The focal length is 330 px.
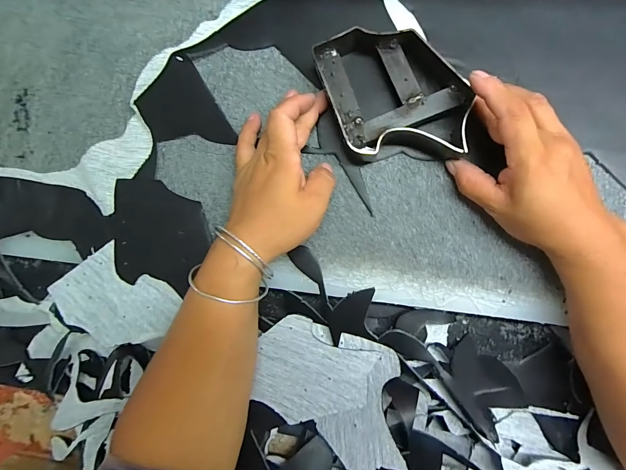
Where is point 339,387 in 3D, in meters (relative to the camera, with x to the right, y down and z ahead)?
(0.025, 0.141, 0.306)

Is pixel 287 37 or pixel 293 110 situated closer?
pixel 293 110

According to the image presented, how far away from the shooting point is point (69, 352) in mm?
359

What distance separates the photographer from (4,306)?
1.231 ft

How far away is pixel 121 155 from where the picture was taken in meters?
0.323

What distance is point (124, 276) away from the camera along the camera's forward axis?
325 mm

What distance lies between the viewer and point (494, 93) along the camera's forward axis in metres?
0.224

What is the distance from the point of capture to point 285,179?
9.94 inches

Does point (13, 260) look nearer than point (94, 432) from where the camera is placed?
No

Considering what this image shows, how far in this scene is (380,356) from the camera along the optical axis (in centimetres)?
30.2

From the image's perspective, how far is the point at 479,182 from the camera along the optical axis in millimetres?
260

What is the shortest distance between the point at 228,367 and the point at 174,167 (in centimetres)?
19.6

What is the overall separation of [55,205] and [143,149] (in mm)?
108

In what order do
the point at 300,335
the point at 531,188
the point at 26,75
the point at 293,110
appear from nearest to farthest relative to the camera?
the point at 531,188 → the point at 293,110 → the point at 300,335 → the point at 26,75

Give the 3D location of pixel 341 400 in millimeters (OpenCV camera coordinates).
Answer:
(26, 151, 304)

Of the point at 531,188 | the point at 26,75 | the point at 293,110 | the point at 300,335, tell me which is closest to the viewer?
the point at 531,188

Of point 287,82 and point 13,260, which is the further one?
point 13,260

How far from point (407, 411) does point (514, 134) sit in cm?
23.7

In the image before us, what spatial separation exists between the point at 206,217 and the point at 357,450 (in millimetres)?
249

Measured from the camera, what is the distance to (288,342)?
312 millimetres

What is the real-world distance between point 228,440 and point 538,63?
0.420m

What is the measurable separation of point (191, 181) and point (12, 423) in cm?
30.9

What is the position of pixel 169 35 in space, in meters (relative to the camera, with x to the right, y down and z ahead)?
(-0.143, -0.200, 0.328)
